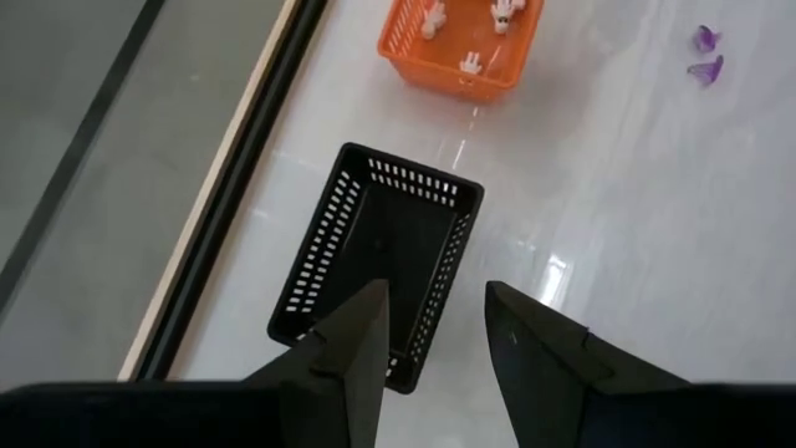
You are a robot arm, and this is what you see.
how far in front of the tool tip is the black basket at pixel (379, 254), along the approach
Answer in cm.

It's 21.6 centimetres.

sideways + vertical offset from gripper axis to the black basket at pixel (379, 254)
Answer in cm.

Move the gripper 2.9 centimetres left and 8.1 centimetres down.

